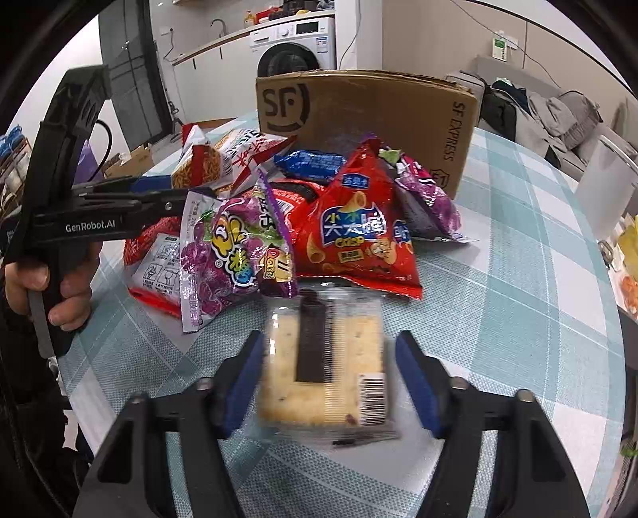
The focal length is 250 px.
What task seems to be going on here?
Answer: Picking up packaged snacks
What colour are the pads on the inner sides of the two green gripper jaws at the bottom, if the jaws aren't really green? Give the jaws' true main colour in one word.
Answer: Black
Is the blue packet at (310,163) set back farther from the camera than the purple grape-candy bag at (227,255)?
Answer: yes
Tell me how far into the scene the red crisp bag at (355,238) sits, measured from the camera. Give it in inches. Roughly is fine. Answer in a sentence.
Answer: I'd say 5 in.
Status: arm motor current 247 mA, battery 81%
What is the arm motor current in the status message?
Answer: 247 mA
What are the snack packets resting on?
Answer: They are on a table covered with a checked cloth.
